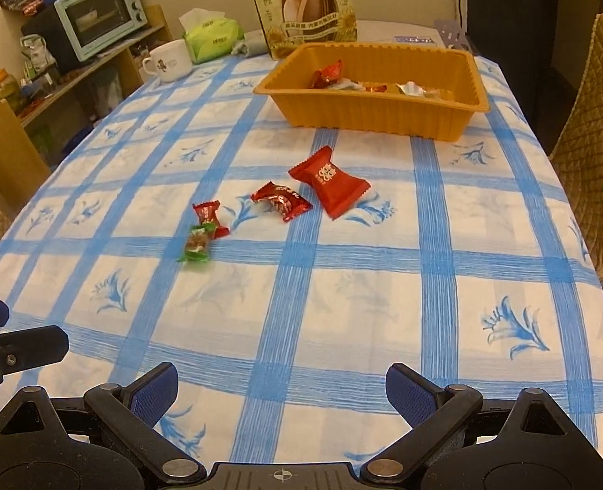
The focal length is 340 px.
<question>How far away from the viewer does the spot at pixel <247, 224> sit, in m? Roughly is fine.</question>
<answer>About 0.33 m</answer>
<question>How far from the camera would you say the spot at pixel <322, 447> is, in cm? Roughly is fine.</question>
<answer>About 19 cm</answer>
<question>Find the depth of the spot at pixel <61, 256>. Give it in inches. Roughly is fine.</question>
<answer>About 14 in</answer>
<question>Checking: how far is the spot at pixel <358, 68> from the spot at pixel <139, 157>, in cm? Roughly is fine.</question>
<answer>About 36 cm</answer>
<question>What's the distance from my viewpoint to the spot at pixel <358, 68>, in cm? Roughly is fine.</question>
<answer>About 51 cm</answer>
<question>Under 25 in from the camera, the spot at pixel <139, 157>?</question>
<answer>Yes</answer>
